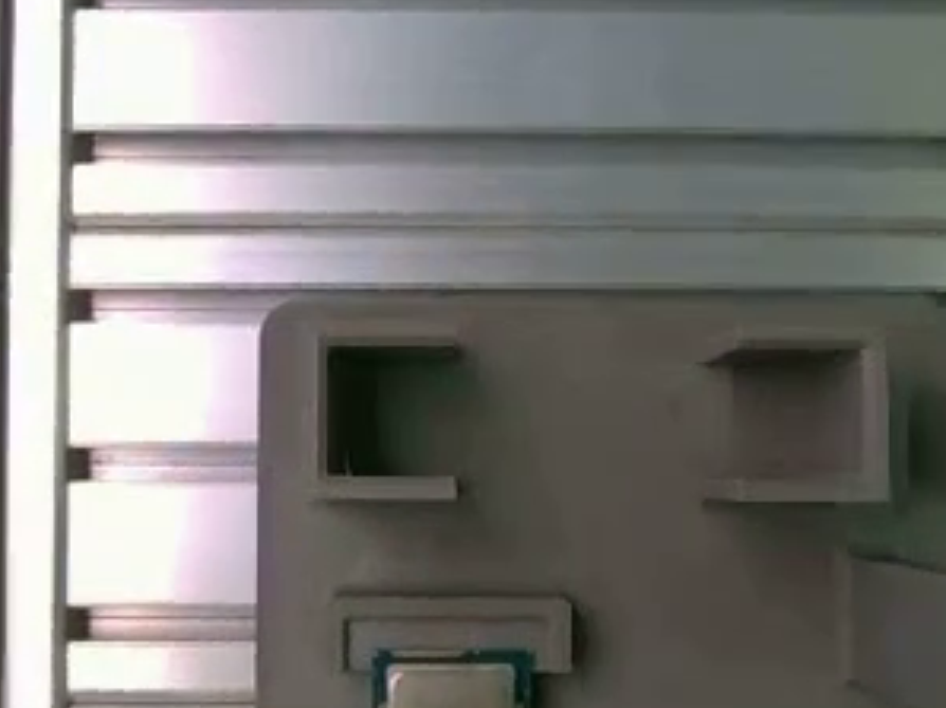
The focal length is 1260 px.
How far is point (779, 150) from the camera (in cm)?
32.0
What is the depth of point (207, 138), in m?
0.32
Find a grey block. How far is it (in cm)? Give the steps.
Pixel: (439, 623)
Edges: (338, 633), (569, 633)
Apparent size = 569 - 338 = 231 px
Real size ≈ 5.5 cm
Depth = focal length · real size / apparent size = 1260 · 5.5 / 231 = 30.0 cm
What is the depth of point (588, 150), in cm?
31.9
